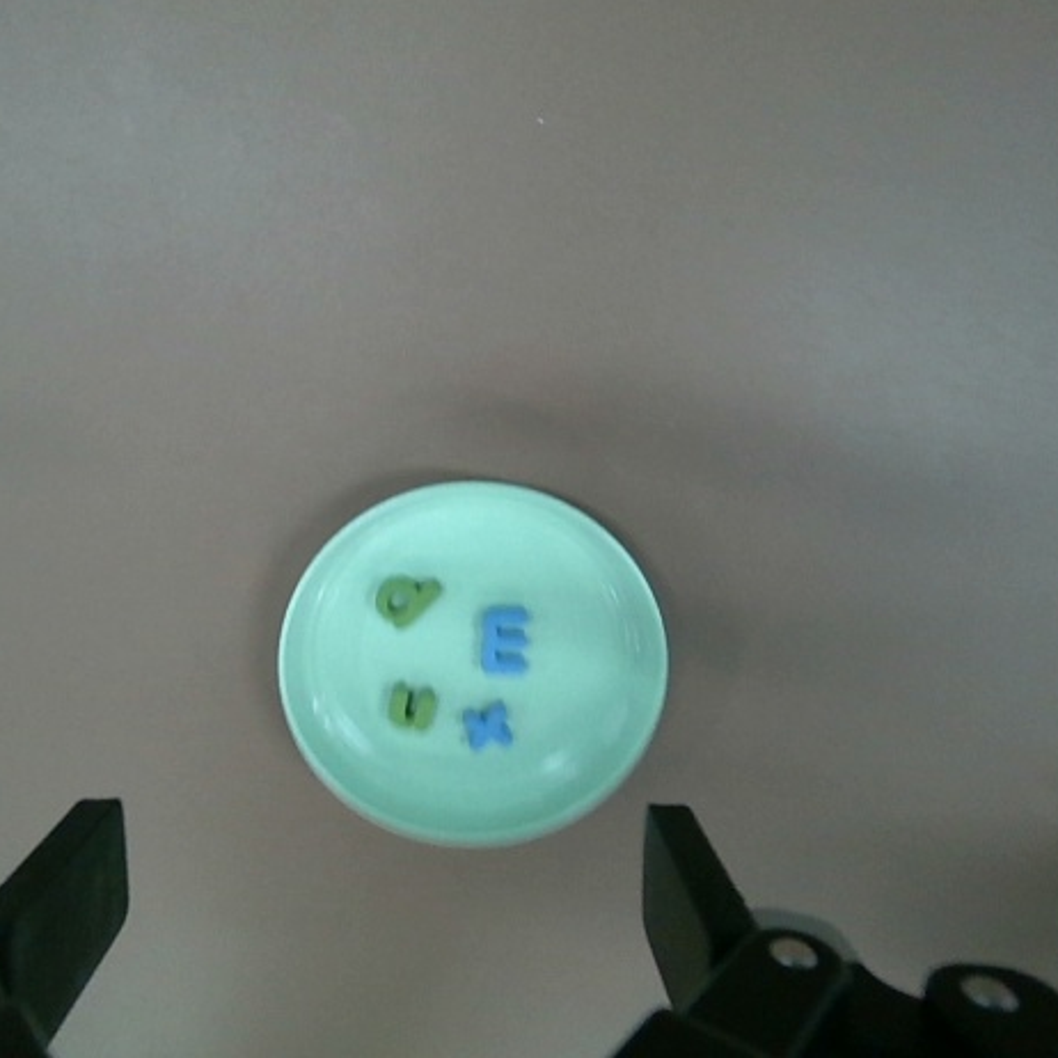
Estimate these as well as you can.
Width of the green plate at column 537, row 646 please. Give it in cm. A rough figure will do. 20 cm
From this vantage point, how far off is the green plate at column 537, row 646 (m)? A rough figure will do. 0.48 m
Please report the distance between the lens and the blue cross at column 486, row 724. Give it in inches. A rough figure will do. 19 in
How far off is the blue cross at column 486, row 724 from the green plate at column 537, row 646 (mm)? 51 mm
